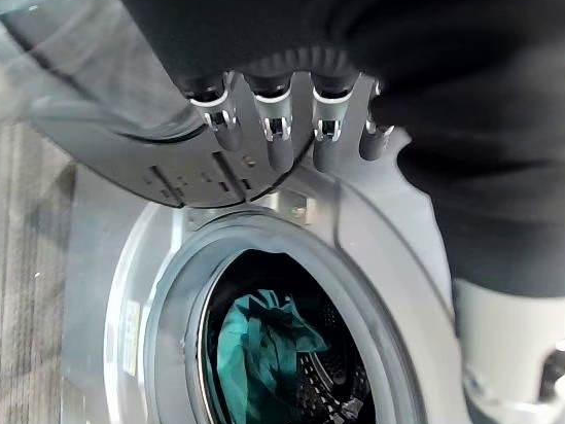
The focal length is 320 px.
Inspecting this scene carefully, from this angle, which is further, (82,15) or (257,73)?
(82,15)

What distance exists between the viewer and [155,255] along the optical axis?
39.2cm

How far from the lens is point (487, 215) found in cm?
5.9

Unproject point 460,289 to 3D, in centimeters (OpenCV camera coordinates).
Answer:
(4.2, 1.8, 7.3)

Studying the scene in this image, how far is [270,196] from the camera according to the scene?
0.292 m

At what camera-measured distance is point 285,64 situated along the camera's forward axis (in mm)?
83

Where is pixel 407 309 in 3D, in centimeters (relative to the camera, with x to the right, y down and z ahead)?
(8.5, 6.6, 21.1)

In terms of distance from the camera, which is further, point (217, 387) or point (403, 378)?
point (217, 387)

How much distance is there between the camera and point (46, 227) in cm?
53.0

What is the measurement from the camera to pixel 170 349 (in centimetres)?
39.8

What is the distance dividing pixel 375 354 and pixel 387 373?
0.014 metres

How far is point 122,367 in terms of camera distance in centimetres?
39.9

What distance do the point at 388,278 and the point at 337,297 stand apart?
4.6 centimetres

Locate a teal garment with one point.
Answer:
(263,349)

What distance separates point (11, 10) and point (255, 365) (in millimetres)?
461

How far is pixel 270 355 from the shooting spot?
0.471 metres

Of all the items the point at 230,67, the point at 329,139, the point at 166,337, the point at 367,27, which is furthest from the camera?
the point at 166,337

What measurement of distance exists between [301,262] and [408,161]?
0.215m
